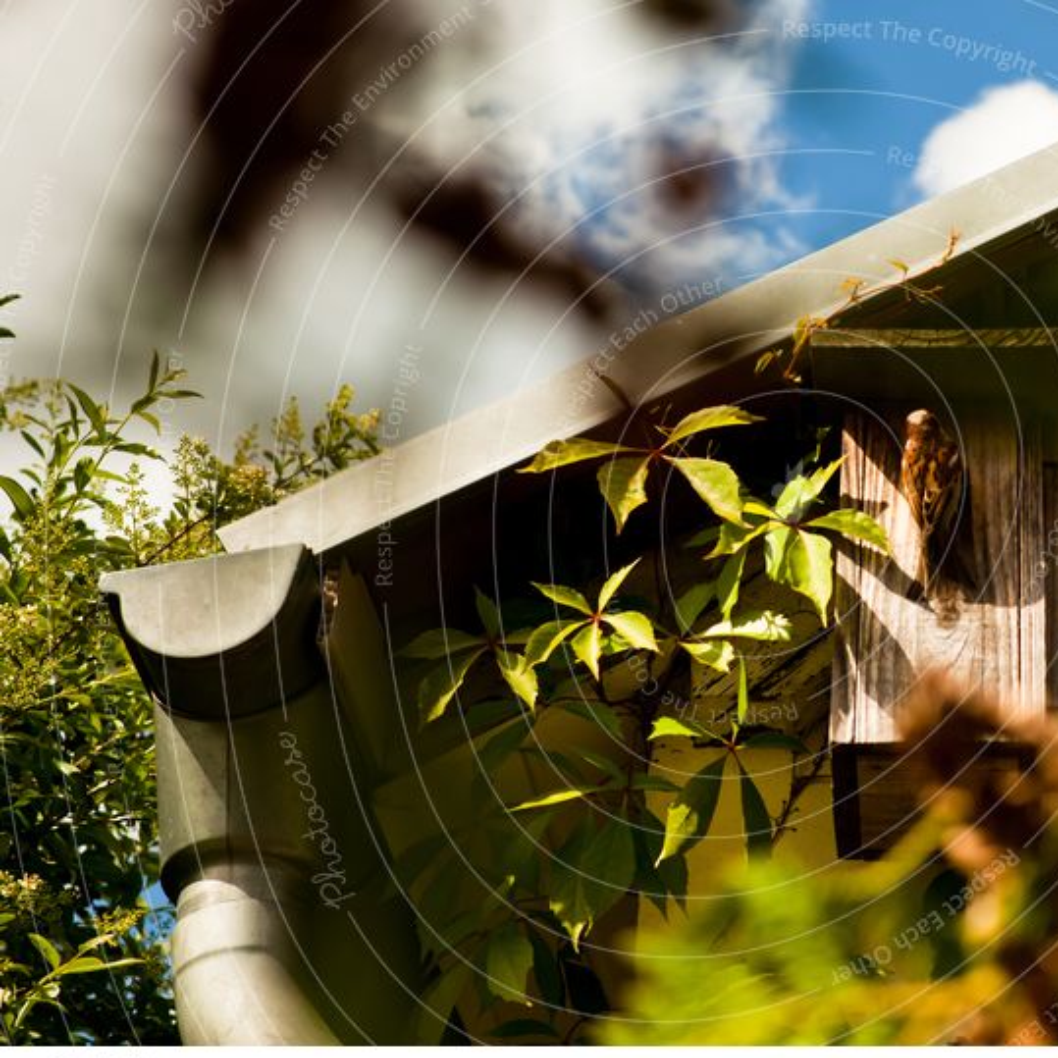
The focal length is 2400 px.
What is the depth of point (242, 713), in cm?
169.1
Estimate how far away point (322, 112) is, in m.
1.70
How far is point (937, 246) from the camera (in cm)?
177.3
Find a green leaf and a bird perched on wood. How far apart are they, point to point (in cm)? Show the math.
Green leaf: at (591, 874), depth ~ 178.9 cm
Bird perched on wood: at (935, 501), depth ~ 170.9 cm
Gap across the image ~ 37.2 cm
Depth gap = 178.9 - 170.9 = 8.0 cm
Straight-line distance = sqrt(gap across the image**2 + depth gap**2) = sqrt(37.2**2 + 8.0**2) = 38.1 cm
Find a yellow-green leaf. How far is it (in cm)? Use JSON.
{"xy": [691, 811], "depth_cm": 180.3}
